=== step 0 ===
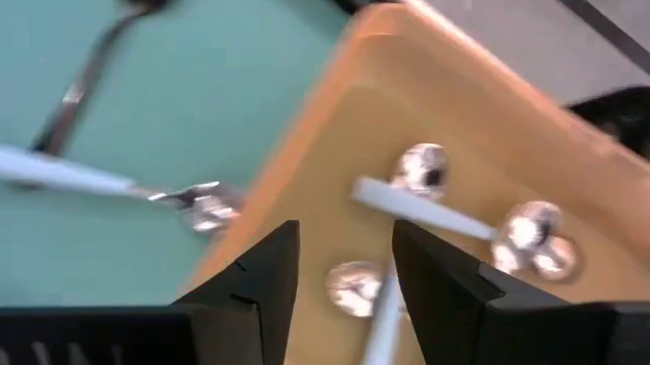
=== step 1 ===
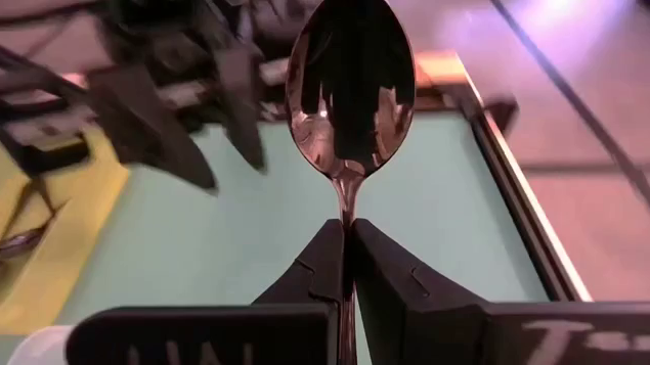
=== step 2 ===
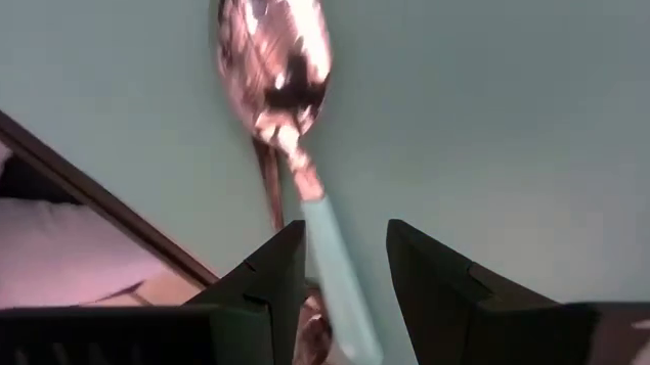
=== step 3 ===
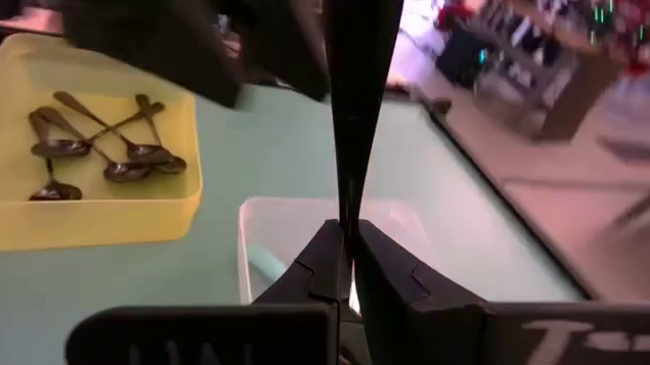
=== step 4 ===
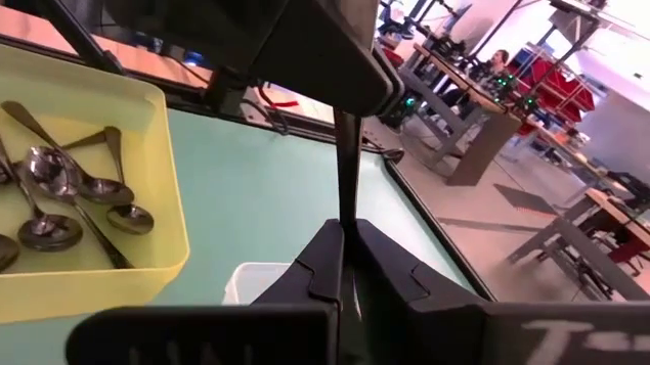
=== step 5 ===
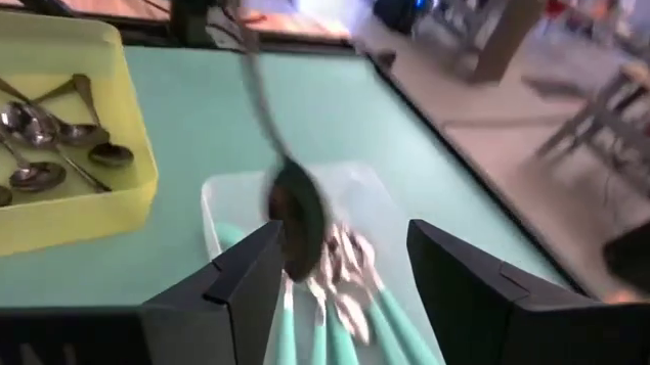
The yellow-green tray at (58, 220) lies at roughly 245 mm from the camera.
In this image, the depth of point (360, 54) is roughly 707 mm.
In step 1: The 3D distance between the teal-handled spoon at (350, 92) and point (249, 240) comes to 298 mm.
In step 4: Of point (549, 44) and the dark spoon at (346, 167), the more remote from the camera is point (549, 44).
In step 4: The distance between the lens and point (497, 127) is 3136 mm.
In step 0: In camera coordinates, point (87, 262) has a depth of 185 mm.
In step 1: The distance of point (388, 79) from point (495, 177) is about 363 mm.
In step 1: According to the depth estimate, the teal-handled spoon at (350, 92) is 112 mm from the camera.
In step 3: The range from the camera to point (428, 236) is 437 mm.
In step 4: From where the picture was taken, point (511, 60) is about 3986 mm away.
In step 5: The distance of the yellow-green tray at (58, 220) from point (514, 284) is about 297 mm.
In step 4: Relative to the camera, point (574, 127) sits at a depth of 4714 mm.
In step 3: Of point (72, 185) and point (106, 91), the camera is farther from point (106, 91).
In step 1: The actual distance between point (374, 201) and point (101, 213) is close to 330 mm.
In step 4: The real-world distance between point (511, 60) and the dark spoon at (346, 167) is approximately 4726 mm.
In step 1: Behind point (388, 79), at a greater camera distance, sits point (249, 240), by 266 mm.
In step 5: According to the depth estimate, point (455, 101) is 2775 mm from the camera.
